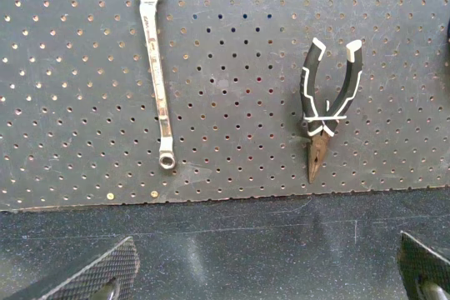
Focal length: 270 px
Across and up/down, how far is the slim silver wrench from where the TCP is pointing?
Left: 12.3 centimeters / up: 5.8 centimeters

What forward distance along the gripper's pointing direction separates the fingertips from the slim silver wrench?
21.2 centimeters

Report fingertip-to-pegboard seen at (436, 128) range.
32.4 centimeters

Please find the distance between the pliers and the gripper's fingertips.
20.8 centimeters

